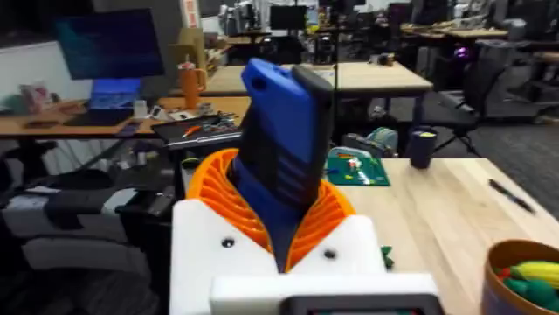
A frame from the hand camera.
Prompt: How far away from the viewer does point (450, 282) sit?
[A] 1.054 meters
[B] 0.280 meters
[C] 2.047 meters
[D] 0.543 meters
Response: D

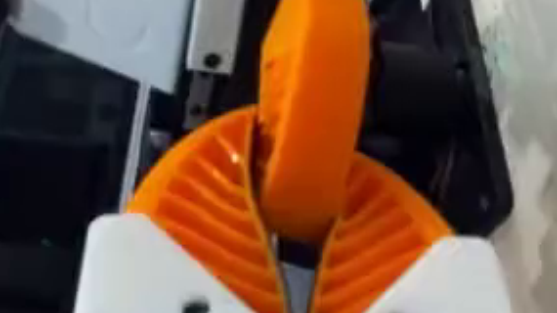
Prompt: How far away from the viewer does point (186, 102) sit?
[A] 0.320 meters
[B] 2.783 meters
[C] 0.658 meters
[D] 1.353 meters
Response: A

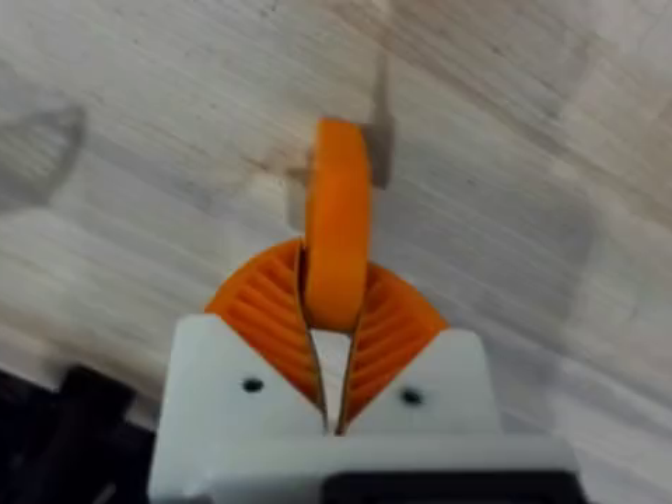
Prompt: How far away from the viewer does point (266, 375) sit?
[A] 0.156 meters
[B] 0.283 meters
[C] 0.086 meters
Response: A

